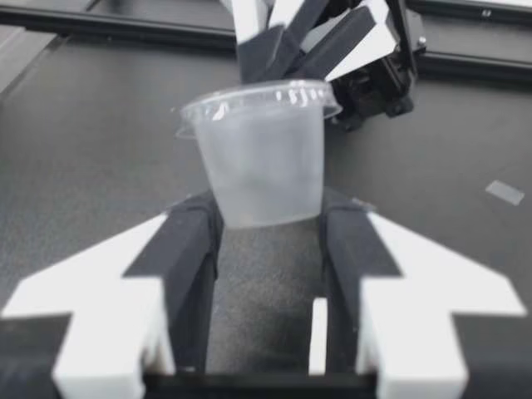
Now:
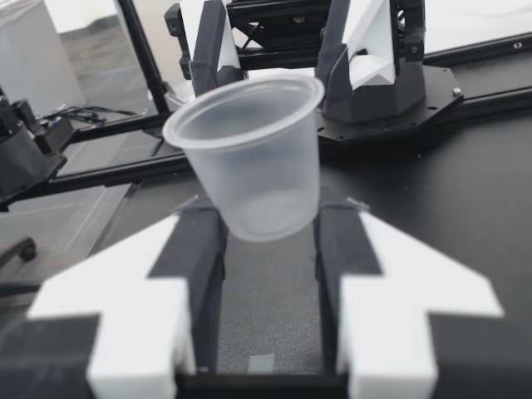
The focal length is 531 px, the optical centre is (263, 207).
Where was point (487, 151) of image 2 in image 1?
[434, 110]
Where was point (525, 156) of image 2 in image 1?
[467, 125]
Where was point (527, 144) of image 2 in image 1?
[471, 114]
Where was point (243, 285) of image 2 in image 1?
[164, 179]
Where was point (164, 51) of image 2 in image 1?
out of view
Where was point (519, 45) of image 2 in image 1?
[487, 13]
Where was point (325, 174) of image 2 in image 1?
hidden
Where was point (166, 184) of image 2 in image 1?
[98, 48]
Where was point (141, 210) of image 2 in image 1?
[64, 68]
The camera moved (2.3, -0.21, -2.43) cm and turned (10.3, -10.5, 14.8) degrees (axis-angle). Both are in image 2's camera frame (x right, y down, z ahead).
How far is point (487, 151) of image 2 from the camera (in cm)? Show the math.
Match in image 1: (434, 110)
Lens distortion: small
With the camera's turn undone = (434, 110) rotated by (-10.3, 10.5, -14.8) degrees = (522, 147)
Parallax in x = 522 - 487 = 35 px
Pixels from centre = 522 - 263 = 259 px
Depth = (focal length * move right - pixels from centre * move ahead) / parallax = (531 * 2.3 - 259 * (-2.43)) / 35 = (1221.3 - (-629.37)) / 35 = 1850.67 / 35 = 52.9 cm
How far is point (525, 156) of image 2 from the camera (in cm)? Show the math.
Match in image 1: (467, 125)
Lens distortion: small
With the camera's turn undone = (467, 125) rotated by (-10.3, 10.5, -14.8) degrees = (563, 152)
Parallax in x = 563 - 525 = 38 px
Pixels from centre = 563 - 263 = 300 px
Depth = (focal length * move right - pixels from centre * move ahead) / parallax = (531 * 2.3 - 300 * (-2.43)) / 38 = (1221.3 - (-729)) / 38 = 1950.3 / 38 = 51.3 cm
